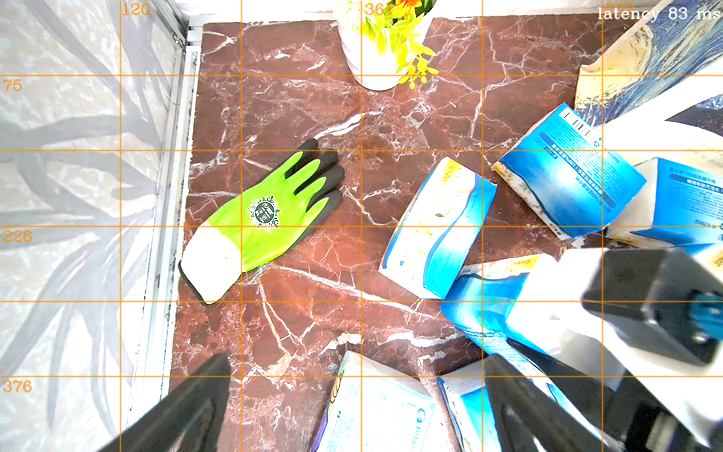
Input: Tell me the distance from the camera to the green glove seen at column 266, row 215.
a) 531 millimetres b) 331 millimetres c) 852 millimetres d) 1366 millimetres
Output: b
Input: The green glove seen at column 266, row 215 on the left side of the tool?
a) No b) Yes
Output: b
